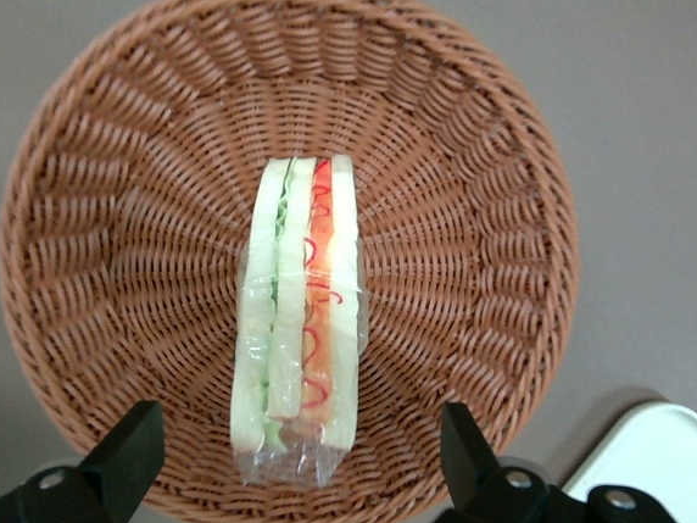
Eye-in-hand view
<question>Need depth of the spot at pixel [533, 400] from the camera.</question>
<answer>Approx. 25.0 cm.</answer>
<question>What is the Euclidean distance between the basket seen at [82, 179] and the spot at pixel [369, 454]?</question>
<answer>Approx. 22.4 cm.</answer>
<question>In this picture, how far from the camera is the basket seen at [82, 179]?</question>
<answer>Approx. 24.8 cm.</answer>
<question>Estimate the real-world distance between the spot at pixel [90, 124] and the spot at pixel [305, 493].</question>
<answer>Approx. 23.3 cm.</answer>
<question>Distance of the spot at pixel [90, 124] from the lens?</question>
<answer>Approx. 23.7 cm.</answer>
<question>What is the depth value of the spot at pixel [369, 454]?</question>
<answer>Approx. 28.3 cm.</answer>
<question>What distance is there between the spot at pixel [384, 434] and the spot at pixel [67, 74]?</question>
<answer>Approx. 25.9 cm.</answer>
